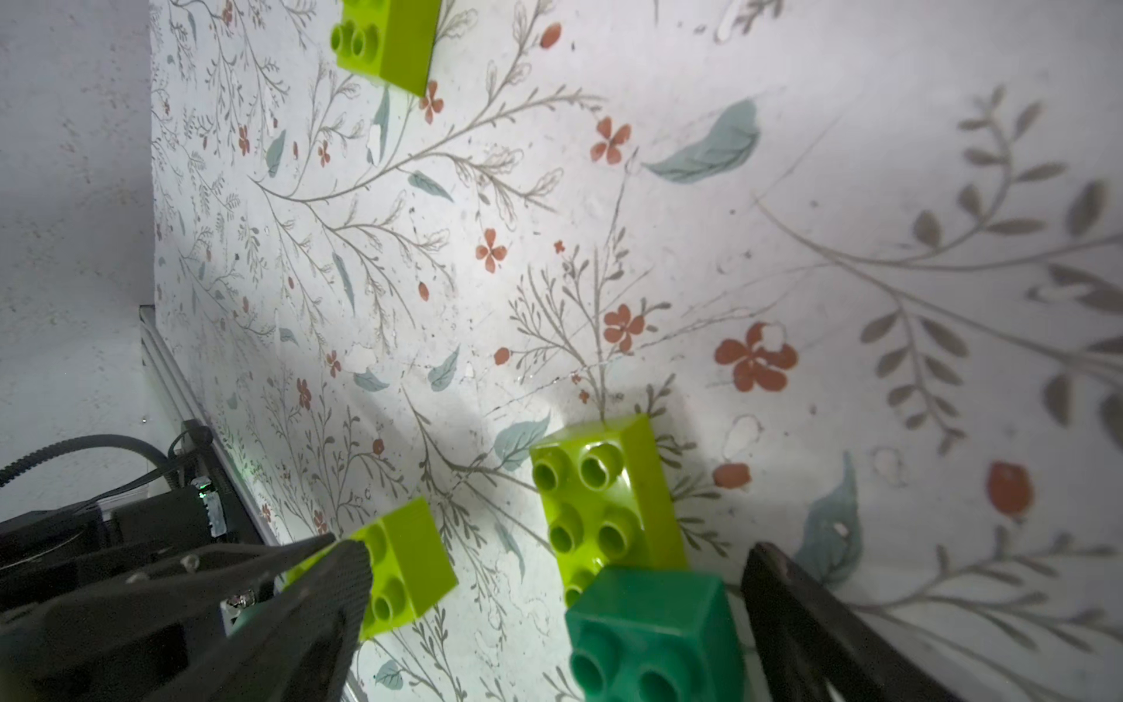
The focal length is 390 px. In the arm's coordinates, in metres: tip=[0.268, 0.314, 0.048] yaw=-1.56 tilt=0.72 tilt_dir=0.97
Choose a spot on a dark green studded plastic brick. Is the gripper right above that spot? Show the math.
Dark green studded plastic brick: pixel (657, 632)
Where the gripper would land: (586, 543)
Offset right in the image ≈ 0.026 m
Offset up in the image ≈ -0.001 m
Image right, in the arm's axes = (cos(yaw), sin(yaw)) = (cos(-1.56), sin(-1.56)) = (0.011, -1.000)
Image up, in the arm's axes = (-sin(yaw), cos(yaw)) = (1.000, 0.011)
Move = offset right × image right + offset up × image up = 0.026 × (0.011, -1.000) + (-0.001) × (1.000, 0.011) = (-0.001, -0.026) m
Goal = tip + move = (0.268, 0.314) + (-0.001, -0.026) = (0.267, 0.288) m
Distance to move = √((-0.001)² + (-0.026)²) = 0.026 m
Lined up (within 0.02 m)? 0.026 ≥ 0.02, so no
